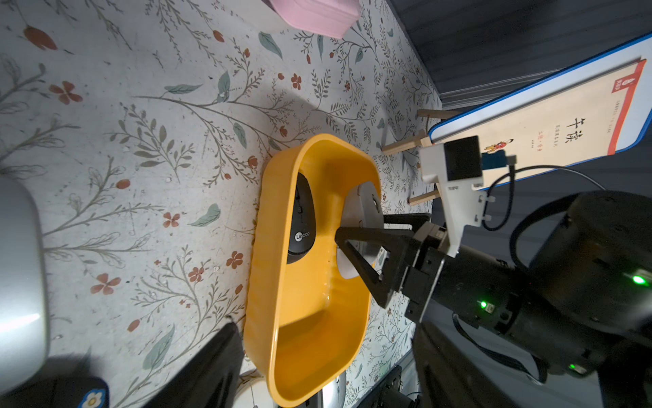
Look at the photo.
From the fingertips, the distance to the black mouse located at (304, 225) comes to 15.5 cm.
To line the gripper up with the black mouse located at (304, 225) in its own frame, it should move 2.2 cm to the left and 4.3 cm down.
